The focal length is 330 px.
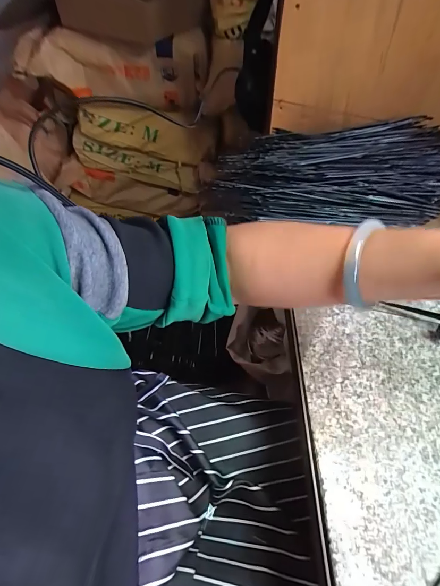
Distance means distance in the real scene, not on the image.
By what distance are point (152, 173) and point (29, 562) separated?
4.029ft

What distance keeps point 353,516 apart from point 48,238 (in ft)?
1.126

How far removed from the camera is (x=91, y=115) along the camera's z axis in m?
1.087

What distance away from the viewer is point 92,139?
3.825 ft

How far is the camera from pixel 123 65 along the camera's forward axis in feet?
3.058

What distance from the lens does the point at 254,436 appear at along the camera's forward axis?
47.5cm

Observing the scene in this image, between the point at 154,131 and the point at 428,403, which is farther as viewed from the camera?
the point at 154,131

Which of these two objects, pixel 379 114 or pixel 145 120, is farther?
pixel 145 120

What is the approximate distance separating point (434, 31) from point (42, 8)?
1000mm

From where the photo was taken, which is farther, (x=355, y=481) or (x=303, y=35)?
(x=303, y=35)

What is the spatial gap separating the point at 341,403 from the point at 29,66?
3.778ft

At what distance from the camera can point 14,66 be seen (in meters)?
0.932

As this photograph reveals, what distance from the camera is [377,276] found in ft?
0.782

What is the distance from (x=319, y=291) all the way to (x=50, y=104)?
136.2cm

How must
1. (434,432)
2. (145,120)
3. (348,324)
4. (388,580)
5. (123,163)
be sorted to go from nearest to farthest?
1. (388,580)
2. (434,432)
3. (348,324)
4. (145,120)
5. (123,163)

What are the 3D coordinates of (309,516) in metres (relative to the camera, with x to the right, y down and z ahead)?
(0.120, 0.300, 0.440)

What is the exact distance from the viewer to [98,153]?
122.2cm

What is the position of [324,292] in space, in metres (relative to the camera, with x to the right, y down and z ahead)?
(0.085, -0.001, 0.266)

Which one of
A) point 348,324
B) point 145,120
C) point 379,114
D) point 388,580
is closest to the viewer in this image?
point 388,580

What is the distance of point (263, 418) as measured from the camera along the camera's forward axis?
490mm

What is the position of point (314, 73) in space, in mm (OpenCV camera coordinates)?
(158, -369, 551)

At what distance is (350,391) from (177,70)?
0.959 meters

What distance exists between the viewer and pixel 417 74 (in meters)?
0.554
